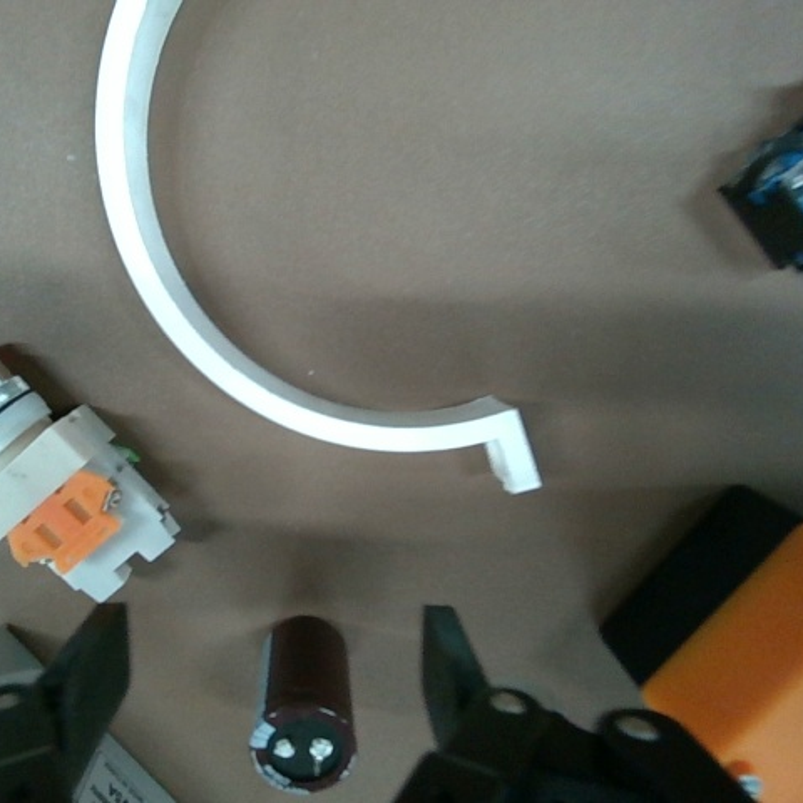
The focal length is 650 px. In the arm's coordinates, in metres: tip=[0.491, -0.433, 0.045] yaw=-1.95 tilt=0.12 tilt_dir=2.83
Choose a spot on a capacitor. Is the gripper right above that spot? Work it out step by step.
Capacitor: pixel (308, 701)
Spot straight below the gripper: (282, 562)
Offset right in the picture ≈ 0.009 m
Offset up in the picture ≈ -0.021 m
Picture right, in the arm's axes = (cos(yaw), sin(yaw)) = (cos(-1.95), sin(-1.95)) = (-0.370, -0.929)
Picture up, in the arm's axes = (-sin(yaw), cos(yaw)) = (0.929, -0.370)
Move = offset right * picture right + offset up * picture up = 0.009 * (-0.370, -0.929) + (-0.021) * (0.929, -0.370) = (-0.023, -0.001) m
Target = tip + move = (0.491, -0.433) + (-0.023, -0.001) = (0.468, -0.434) m
Length of the move = sqrt((-0.023)^2 + (-0.001)^2) = 0.023 m
Lined up (within 0.02 m)? 0.023 >= 0.02, so no
